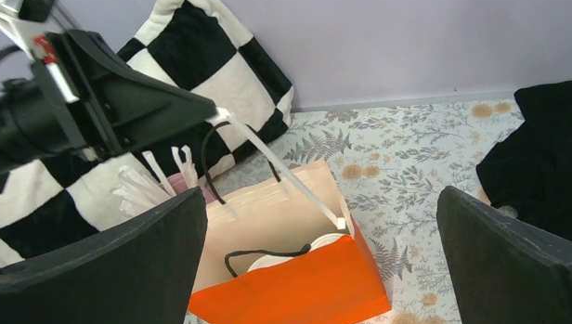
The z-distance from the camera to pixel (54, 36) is 29.8 cm.
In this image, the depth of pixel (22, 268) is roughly 8.3 cm.
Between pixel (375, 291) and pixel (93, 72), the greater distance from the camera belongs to pixel (375, 291).
